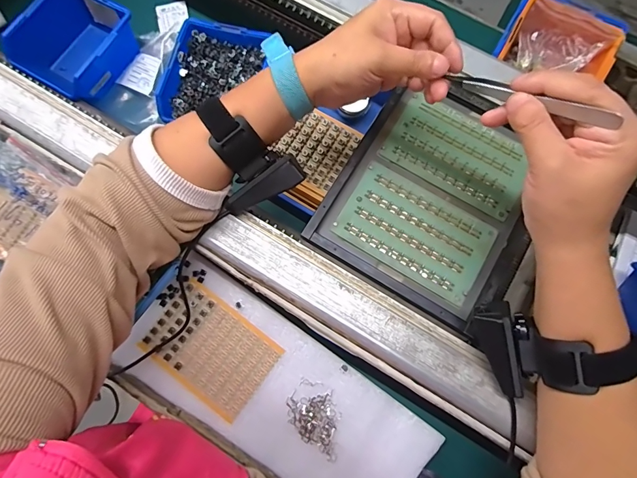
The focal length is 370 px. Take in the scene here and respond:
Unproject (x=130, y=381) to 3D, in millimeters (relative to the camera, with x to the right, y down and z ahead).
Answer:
(-188, 142, 374)

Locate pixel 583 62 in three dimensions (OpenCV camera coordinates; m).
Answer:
(0.313, -0.208, 0.440)

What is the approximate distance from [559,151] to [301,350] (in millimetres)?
277

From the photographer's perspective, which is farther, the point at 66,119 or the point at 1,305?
the point at 66,119

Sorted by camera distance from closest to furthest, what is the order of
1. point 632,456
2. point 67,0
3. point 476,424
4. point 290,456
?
1. point 632,456
2. point 476,424
3. point 290,456
4. point 67,0

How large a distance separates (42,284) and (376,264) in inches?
10.23

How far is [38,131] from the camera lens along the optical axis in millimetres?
375

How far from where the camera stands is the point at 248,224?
1.146ft

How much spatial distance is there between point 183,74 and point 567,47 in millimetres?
467

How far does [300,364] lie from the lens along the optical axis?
1.223 feet

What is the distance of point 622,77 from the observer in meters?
0.49

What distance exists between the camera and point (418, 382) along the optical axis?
0.32 metres

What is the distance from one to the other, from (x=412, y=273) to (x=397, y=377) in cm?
9.2

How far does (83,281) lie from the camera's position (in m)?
0.26

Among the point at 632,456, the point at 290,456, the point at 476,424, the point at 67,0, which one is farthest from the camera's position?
the point at 67,0

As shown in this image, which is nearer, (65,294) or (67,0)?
(65,294)

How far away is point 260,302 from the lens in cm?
38.3

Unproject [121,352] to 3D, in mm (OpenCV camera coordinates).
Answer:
(-198, 115, 376)

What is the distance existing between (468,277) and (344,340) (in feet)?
0.42

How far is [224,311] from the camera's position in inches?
15.11

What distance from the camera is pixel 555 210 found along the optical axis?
8.61 inches

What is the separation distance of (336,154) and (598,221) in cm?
26.7
